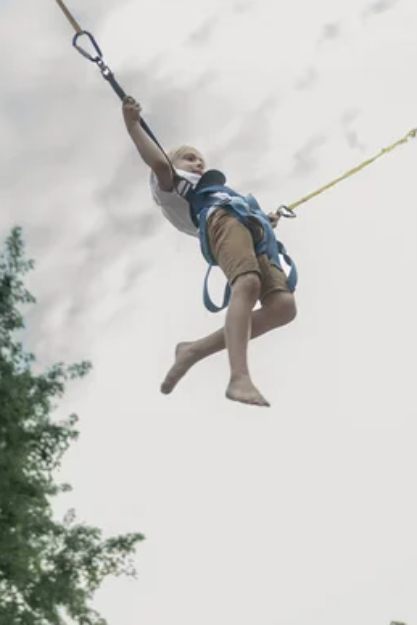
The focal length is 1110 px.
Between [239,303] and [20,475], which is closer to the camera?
[239,303]

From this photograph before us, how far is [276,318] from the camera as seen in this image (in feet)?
16.5

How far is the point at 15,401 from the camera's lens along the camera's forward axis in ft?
64.7

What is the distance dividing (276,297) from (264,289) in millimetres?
64

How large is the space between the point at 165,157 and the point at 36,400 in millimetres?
15980

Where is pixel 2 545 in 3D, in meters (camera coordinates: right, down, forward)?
(-3.53, 3.99, 18.94)

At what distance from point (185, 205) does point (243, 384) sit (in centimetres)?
98

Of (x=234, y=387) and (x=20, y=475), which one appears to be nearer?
(x=234, y=387)

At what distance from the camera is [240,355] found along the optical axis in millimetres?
4719

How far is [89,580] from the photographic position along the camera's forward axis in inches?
813

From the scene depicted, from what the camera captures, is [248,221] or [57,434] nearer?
[248,221]

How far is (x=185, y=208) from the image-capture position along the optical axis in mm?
5175

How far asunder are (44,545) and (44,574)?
638mm

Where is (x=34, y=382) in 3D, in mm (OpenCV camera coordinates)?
(-3212, 1293, 20530)

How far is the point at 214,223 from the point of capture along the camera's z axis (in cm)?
490

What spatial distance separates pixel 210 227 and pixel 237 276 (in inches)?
12.2

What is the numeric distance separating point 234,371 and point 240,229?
0.63m

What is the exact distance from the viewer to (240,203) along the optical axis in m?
4.91

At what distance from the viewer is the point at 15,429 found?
19780mm

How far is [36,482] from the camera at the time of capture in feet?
65.4

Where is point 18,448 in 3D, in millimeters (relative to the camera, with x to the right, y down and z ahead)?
(-3384, 2422, 19751)
